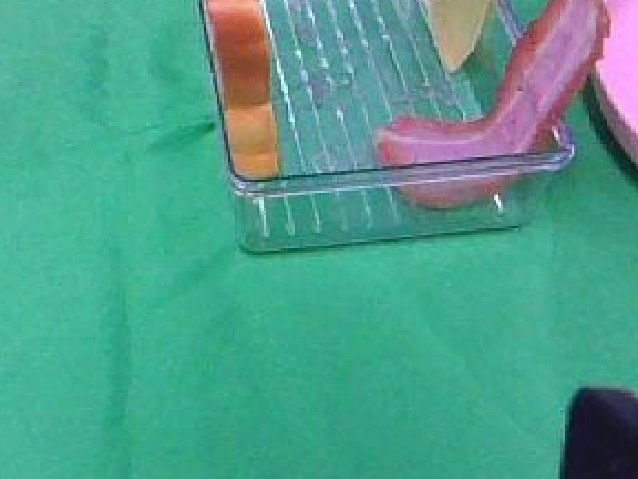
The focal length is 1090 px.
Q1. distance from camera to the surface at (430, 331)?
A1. 42.9 cm

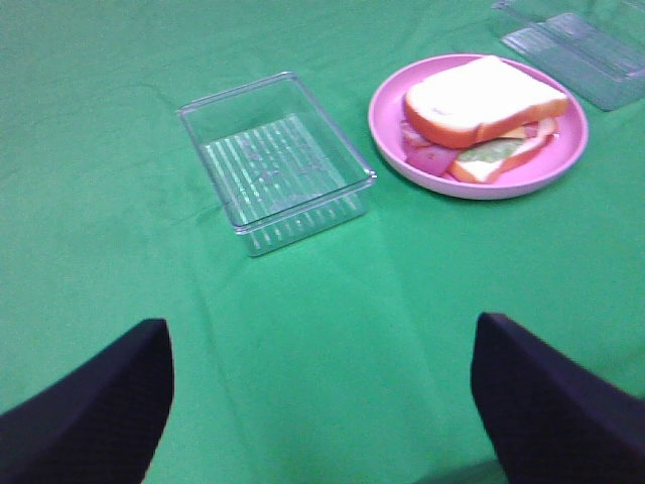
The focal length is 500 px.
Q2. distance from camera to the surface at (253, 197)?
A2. 48.9 cm

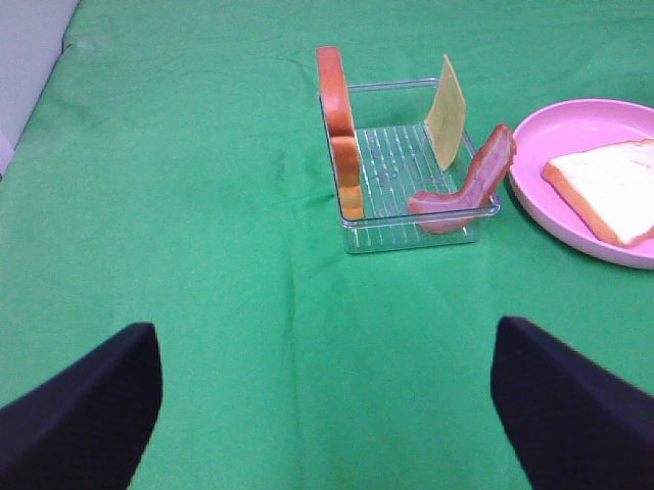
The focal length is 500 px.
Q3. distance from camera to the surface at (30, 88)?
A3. 58.5 cm

